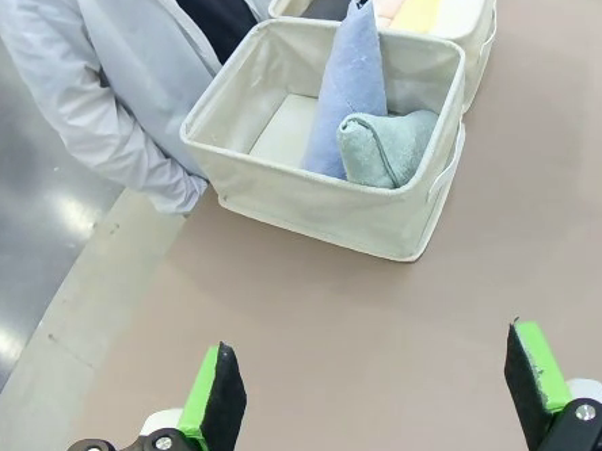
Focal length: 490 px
Operator: What's the spatial distance between the point at 370,35 and the point at 126,41, in millimetres?
Robot: 346 mm.
Operator: Estimate how far from the lens the point at 147,325 is. Use millimetres.
Robot: 581 mm.
Operator: Let me know whether the point at 266,427 is farther from the camera than 200 mm.
Robot: Yep.
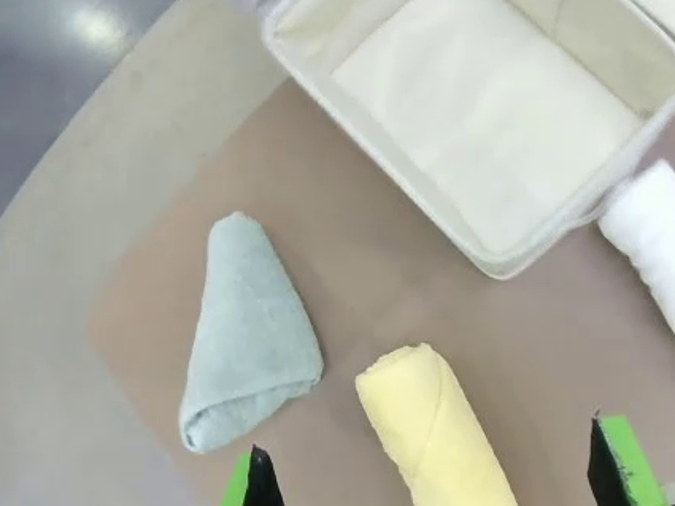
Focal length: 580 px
Operator: What's the spatial distance between the point at 488,417 and the point at 97,494, in millimetres?
Robot: 1601 mm.
Operator: Estimate how far from the lens the point at 16,318 is. Use millimetres.
Robot: 1793 mm.
Operator: Let me know whether the point at 97,494 is farther from the camera than 810 mm.
Robot: Yep.
